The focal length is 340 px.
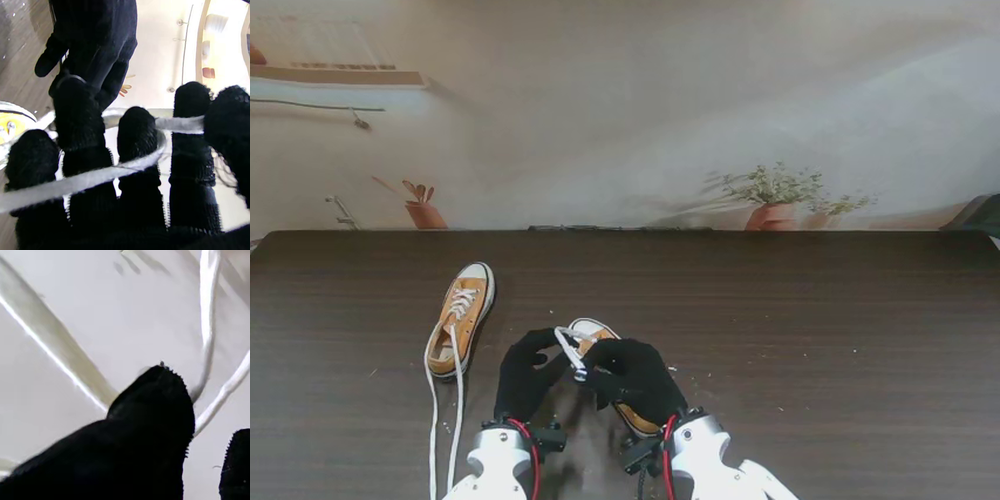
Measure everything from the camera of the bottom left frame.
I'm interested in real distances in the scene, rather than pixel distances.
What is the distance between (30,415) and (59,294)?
0.496ft

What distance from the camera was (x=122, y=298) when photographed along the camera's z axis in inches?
17.85

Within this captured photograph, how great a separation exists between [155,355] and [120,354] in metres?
0.044

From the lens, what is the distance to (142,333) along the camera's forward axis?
0.446 metres

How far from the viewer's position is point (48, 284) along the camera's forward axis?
467mm

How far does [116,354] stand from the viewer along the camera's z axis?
449 mm

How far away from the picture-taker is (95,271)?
460mm

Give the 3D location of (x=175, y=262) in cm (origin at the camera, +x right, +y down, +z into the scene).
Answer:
(6.6, -14.3, 44.7)

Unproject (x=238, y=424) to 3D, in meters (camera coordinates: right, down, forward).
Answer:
(0.144, 0.063, 0.417)

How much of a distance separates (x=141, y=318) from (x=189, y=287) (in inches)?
2.87

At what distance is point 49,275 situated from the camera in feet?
1.534

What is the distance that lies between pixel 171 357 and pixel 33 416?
0.182m

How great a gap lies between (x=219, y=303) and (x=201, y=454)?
19.6cm

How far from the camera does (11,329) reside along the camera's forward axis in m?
0.469

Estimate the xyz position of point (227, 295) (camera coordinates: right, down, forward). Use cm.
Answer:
(13.3, -10.4, 43.6)

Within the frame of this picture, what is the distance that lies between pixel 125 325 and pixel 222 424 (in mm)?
175

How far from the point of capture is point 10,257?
0.476 metres

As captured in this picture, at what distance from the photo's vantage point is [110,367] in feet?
1.471
